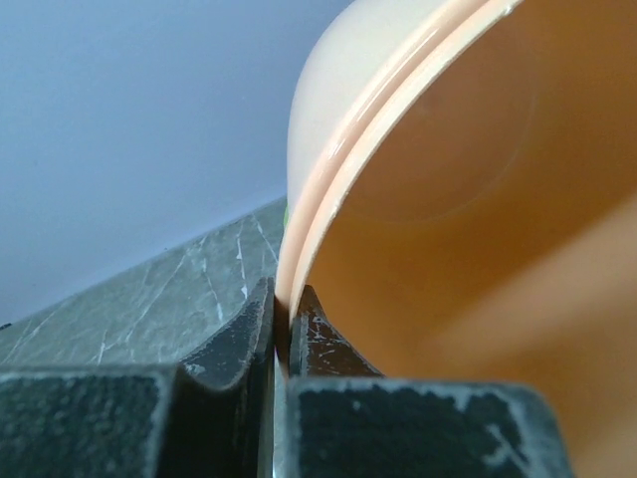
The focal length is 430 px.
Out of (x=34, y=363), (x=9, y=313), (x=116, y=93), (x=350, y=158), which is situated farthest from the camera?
(x=9, y=313)

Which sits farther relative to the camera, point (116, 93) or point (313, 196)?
point (116, 93)

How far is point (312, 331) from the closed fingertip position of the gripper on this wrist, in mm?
51

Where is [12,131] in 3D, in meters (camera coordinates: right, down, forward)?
(-0.417, -0.146, 0.571)

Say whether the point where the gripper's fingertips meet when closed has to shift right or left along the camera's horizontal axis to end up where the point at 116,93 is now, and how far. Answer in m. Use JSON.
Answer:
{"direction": "left", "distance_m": 0.265}

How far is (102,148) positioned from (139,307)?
0.237 meters

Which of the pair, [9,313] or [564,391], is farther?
[9,313]

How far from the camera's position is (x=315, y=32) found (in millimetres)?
590

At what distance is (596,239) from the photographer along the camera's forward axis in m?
0.182

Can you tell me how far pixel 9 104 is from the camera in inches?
21.67

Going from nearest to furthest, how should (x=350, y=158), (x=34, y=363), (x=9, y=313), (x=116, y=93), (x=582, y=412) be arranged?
(x=350, y=158), (x=582, y=412), (x=116, y=93), (x=34, y=363), (x=9, y=313)

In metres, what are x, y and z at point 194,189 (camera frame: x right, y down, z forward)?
(-0.198, -0.079, 0.683)

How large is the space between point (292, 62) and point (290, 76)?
1.9 cm

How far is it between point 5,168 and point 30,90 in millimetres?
127

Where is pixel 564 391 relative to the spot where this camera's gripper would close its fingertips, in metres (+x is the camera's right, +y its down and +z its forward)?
(0.108, 0.043, 0.023)

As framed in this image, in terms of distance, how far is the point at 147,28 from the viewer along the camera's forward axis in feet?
1.770

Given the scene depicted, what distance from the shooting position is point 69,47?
1.740 feet

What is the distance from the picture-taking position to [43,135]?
1.917ft

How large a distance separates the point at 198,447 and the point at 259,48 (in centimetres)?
61.5

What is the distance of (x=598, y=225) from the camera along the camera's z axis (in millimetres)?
182

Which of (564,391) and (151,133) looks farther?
(151,133)

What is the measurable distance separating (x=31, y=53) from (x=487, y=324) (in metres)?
0.610

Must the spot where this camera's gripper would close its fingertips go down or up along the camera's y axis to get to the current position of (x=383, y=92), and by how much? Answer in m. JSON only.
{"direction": "up", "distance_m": 0.047}

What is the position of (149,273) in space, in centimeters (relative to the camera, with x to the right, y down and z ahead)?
(-27.2, 5.5, 68.5)

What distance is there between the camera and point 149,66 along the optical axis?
0.565 meters

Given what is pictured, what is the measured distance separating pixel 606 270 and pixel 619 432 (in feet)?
0.206

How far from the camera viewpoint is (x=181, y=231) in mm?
718
